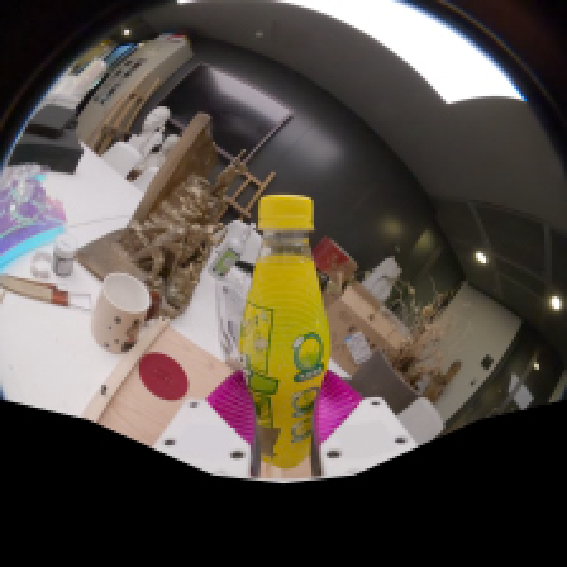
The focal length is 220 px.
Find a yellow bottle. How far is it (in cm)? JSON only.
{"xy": [287, 330], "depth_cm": 10.6}
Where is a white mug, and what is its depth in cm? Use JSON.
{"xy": [120, 310], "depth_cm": 23.0}
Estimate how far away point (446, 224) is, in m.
2.643
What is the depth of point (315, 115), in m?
2.023
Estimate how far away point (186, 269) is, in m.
0.552
